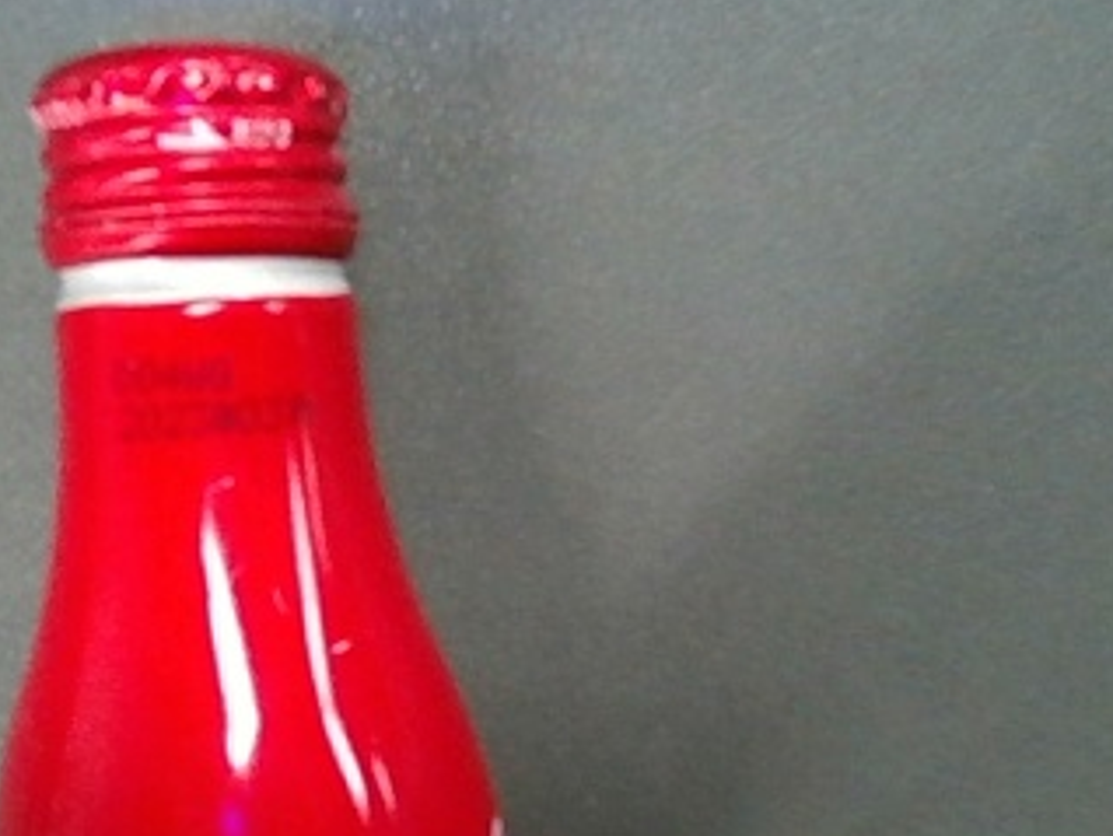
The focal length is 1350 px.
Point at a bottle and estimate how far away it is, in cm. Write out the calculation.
Position in the image: (232, 771)
Endpoints: (8, 738), (474, 738)
Size in the image = 474 − 8 = 466 px
Real size ≈ 4.3 cm
Distance from the camera = focal length × real size ÷ size in the image = 1350 × 4.3 ÷ 466 = 12.5 cm
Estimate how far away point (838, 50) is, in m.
0.148
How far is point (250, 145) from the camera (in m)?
0.114
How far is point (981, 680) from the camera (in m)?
0.160
